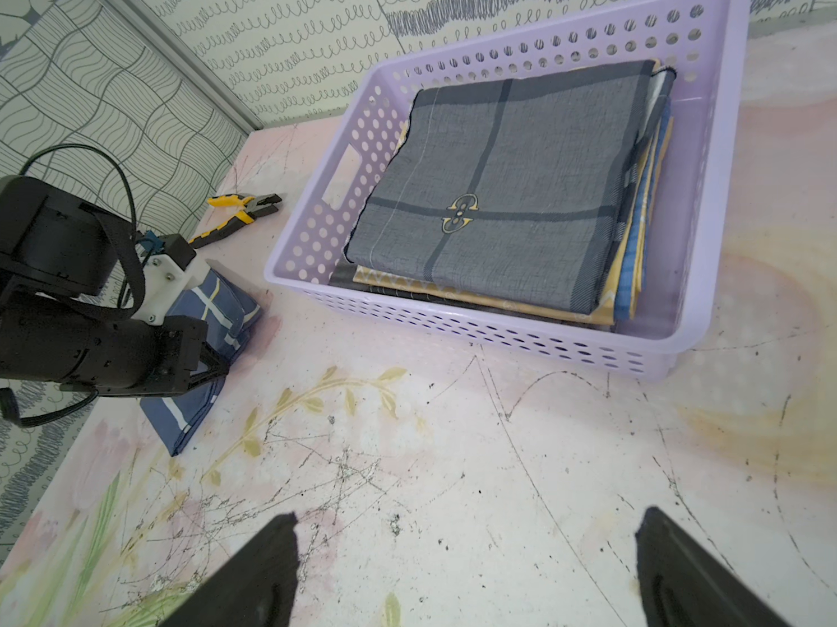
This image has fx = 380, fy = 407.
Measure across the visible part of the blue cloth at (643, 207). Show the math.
Physical size ≈ 15.7 cm
Edge pixels: (620, 320), (666, 100)
Apparent size = sqrt((666 - 620)^2 + (320 - 100)^2) = 225 px
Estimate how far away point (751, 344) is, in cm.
23.7
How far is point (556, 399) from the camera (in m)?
0.273
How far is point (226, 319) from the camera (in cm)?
44.2
